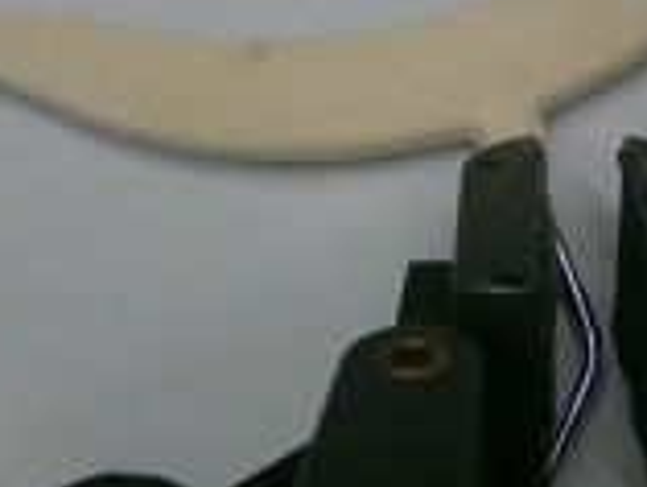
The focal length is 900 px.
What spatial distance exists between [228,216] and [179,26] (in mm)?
32

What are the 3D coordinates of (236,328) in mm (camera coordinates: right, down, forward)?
(-10, 10, 115)

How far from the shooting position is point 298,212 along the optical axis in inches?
4.68

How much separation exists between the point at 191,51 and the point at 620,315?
0.072 metres

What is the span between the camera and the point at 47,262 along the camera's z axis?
123 mm

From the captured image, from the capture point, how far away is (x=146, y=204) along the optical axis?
12.4cm

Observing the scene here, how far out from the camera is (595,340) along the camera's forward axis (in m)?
0.090

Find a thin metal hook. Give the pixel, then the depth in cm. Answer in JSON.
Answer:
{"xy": [591, 348], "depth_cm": 9.0}

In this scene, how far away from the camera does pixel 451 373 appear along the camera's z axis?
0.067m

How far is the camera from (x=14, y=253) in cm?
12.5

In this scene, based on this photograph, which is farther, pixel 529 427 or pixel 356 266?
pixel 356 266

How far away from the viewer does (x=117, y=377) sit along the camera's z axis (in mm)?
116

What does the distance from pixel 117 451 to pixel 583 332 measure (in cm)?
5.6

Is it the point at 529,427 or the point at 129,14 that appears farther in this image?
the point at 129,14

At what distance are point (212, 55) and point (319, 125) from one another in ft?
0.066

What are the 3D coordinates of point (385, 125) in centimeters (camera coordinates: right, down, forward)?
(0.8, -1.5, 11.8)

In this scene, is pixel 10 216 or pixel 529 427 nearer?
pixel 529 427

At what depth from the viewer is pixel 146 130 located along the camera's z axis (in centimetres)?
12.5
